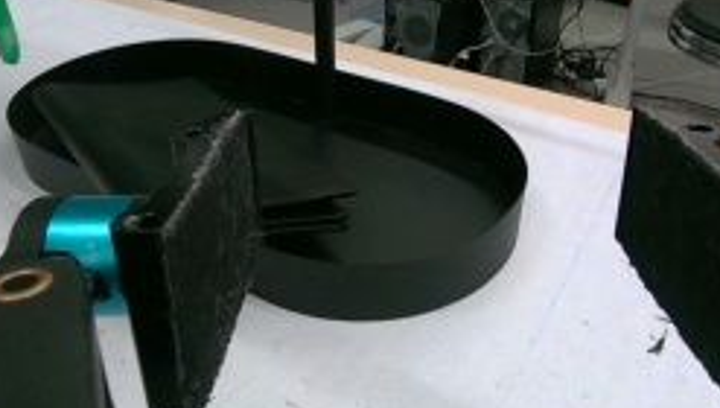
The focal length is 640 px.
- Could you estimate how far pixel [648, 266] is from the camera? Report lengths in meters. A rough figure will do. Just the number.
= 0.10
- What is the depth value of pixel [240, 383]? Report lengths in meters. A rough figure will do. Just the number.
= 0.23
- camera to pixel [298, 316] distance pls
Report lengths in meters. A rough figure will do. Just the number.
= 0.26
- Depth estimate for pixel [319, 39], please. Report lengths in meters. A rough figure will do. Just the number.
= 0.36
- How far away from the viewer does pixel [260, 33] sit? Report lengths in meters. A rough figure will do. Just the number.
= 0.55
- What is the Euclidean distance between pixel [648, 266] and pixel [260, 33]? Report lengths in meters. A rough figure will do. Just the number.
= 0.49
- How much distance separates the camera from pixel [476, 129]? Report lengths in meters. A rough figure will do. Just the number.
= 0.34
